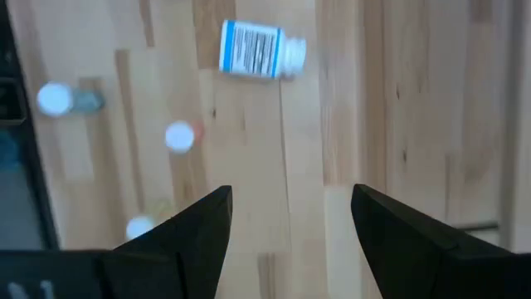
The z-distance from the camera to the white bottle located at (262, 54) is 0.257m.
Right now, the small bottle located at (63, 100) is 0.233m from the gripper tips.
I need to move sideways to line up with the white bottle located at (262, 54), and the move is 0.016m to the left.
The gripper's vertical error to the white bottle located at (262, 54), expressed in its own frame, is 0.053m up.
